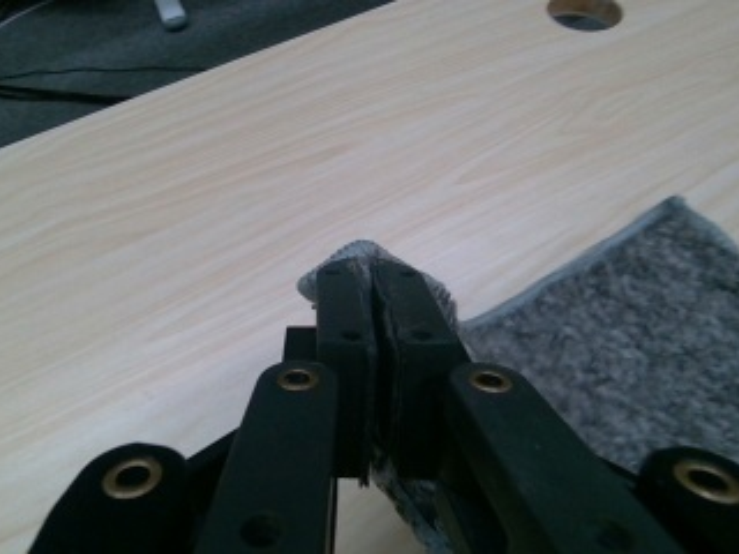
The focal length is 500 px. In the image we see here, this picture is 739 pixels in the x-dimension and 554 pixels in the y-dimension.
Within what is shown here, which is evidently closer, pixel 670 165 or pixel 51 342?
pixel 51 342

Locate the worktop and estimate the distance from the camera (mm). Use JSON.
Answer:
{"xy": [123, 231], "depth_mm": 263}

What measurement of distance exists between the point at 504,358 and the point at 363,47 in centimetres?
23.9

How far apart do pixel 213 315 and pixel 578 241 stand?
0.604ft

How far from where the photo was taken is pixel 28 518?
0.616 feet

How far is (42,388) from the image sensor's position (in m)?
0.22

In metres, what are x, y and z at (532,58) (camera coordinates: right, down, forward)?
(0.106, -0.143, 0.338)

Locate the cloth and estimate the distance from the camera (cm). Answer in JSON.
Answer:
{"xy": [666, 335], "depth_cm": 23.0}

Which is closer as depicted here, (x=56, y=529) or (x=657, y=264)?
(x=56, y=529)

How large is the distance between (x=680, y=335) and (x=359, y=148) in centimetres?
18.5

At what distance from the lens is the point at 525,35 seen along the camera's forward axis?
0.35 metres

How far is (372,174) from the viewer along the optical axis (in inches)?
11.20

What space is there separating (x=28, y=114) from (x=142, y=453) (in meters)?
1.55

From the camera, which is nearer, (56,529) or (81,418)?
(56,529)

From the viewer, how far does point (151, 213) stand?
0.887ft

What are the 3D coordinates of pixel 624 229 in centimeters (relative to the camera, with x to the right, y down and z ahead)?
(12.7, -2.4, 26.3)

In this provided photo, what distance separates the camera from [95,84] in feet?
4.31

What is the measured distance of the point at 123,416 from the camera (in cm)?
21.0

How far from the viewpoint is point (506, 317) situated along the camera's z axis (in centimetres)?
23.5
